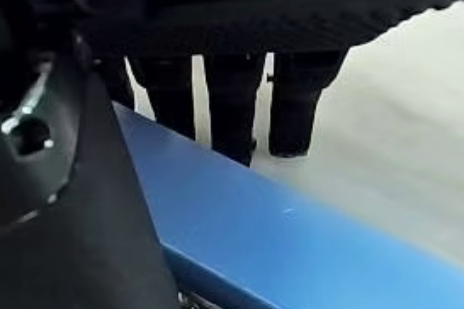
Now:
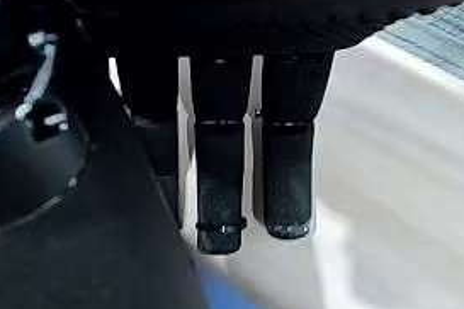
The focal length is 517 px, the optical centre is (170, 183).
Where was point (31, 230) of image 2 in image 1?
on the gripper
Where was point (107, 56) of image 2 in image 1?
on the gripper
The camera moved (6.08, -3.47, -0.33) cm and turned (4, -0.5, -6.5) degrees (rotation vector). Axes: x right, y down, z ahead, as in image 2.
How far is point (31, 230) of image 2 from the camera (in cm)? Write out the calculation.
Match in image 1: it moves with the camera, so can't triangulate
Depth by eye ≈ 6.2 cm
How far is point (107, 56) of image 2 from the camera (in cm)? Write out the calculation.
Match in image 1: it moves with the camera, so can't triangulate
Depth by eye ≈ 7.1 cm
